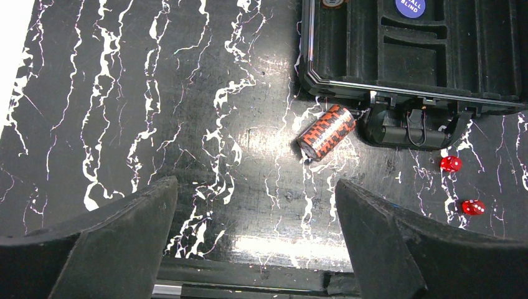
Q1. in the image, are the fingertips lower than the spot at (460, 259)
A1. No.

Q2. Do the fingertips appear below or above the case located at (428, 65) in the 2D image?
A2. Below.

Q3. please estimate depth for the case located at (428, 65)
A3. 38.6 centimeters.

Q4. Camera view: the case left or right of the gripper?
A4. Right.

